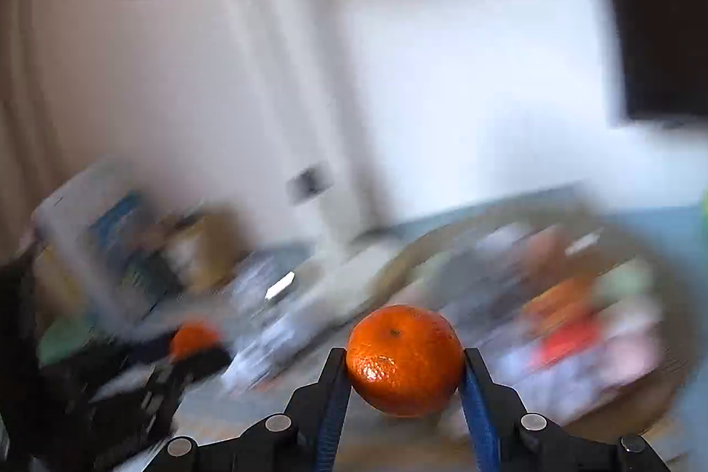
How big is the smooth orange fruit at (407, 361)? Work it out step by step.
Physical size ≈ 3.8 cm
Edges: (346, 361), (464, 361)
Size in pixels = 464 − 346 = 118 px
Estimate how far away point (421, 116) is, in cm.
39.5
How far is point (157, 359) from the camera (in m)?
0.185
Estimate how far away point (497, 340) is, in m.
0.247
